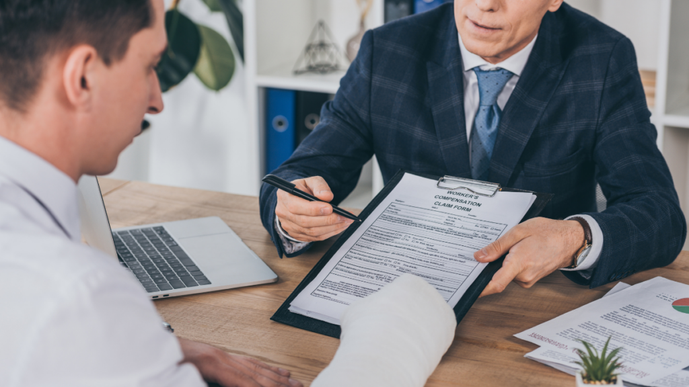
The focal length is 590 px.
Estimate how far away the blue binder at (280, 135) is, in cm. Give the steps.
Opposite edges: (271, 88), (271, 172)
True span ≈ 32.8 cm
Span in pixels = 172 - 88 = 84 px
Distance = focal length · true span / span in pixels = 590 · 32.8 / 84 = 230.4 cm
